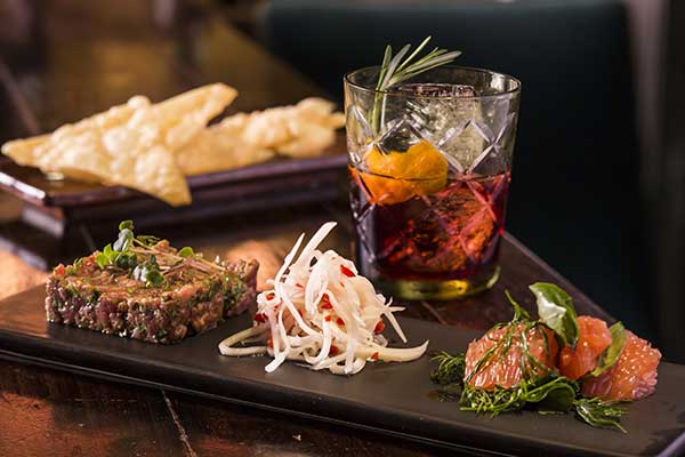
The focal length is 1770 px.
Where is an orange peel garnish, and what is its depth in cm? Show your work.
Position in the image: (403, 174)
Endpoints: (355, 178), (446, 166)
Span in the image = √((446 - 355)² + (178 - 166)²) = 92 px
True span ≈ 4.5 cm
Depth = focal length × true span / span in the image = 1770 × 4.5 / 92 = 86.6 cm
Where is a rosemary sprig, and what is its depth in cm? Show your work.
Position in the image: (404, 72)
Endpoints: (371, 110), (440, 48)
Span in the image = √((440 - 371)² + (110 - 48)²) = 93 px
True span ≈ 4.6 cm
Depth = focal length × true span / span in the image = 1770 × 4.6 / 93 = 87.5 cm
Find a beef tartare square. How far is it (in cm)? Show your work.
Position in the image: (148, 290)
Endpoints: (48, 290), (254, 288)
Span in the image = √((254 - 48)² + (290 - 288)²) = 206 px
True span ≈ 9.4 cm
Depth = focal length × true span / span in the image = 1770 × 9.4 / 206 = 80.8 cm
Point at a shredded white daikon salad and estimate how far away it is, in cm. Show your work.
Position in the image: (322, 315)
Endpoints: (258, 306), (427, 343)
Span in the image = √((427 - 258)² + (343 - 306)²) = 173 px
True span ≈ 7.7 cm
Depth = focal length × true span / span in the image = 1770 × 7.7 / 173 = 78.8 cm
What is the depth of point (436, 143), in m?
0.868
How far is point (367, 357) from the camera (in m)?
0.776
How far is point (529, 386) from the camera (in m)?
0.735
